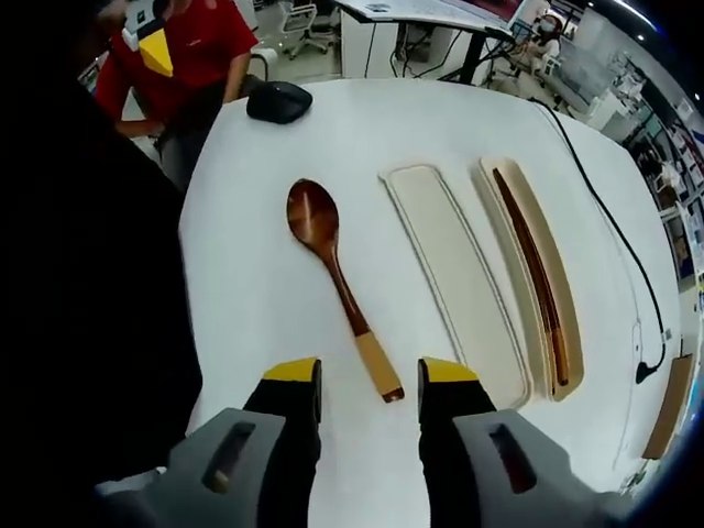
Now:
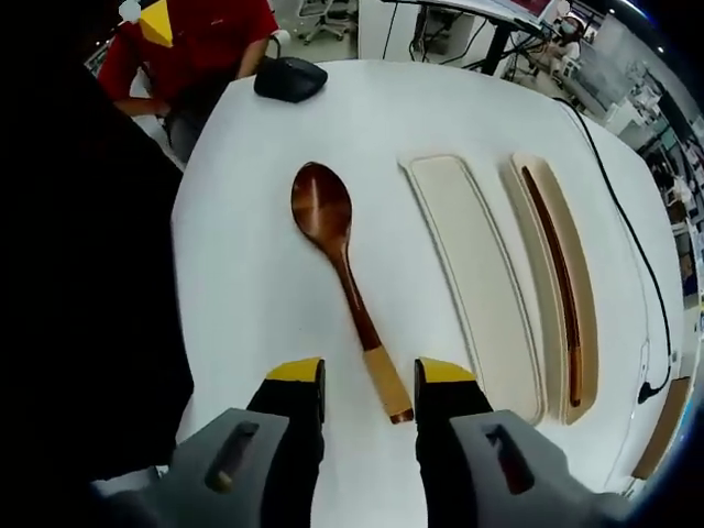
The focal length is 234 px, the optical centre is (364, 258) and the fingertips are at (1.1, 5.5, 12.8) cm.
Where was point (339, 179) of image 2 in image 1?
[327, 193]
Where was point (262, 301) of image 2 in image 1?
[264, 301]
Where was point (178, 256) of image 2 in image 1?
[186, 269]
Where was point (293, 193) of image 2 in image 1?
[288, 206]
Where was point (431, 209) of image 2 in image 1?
[408, 215]
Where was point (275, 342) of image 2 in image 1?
[277, 336]
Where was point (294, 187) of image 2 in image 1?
[288, 200]
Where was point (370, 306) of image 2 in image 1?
[358, 299]
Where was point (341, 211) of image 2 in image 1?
[330, 219]
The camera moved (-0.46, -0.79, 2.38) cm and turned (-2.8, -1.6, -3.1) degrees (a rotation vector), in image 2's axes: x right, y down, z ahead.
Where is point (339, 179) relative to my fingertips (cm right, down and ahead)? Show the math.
Same point in image 1: (327, 193)
Lens distortion: small
Without the rotation = (327, 193) rotated by (2.8, 1.6, 3.1) degrees = (337, 179)
Shift in x = 337 - 339 = -2 px, too small to triangulate
Estimated depth ~ 15.7 cm
Right of the camera ~ -1.8 cm
Down from the camera ~ -5.5 cm
Offset = (right, down, depth) - fingertips = (-1.8, -5.5, 15.7) - (1.1, 5.5, 12.8) = (-2.9, -11.0, 2.9) cm
Would closing now pinch that exact spot? no
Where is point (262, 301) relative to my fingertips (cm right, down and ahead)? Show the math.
Same point in image 1: (264, 301)
Lens distortion: too large to triangulate
Estimated depth ~ 14.3 cm
Right of the camera ~ -6.8 cm
Down from the camera ~ 2.9 cm
Offset = (right, down, depth) - fingertips = (-6.8, 2.9, 14.3) - (1.1, 5.5, 12.8) = (-7.9, -2.6, 1.5) cm
Would closing now pinch that exact spot? no
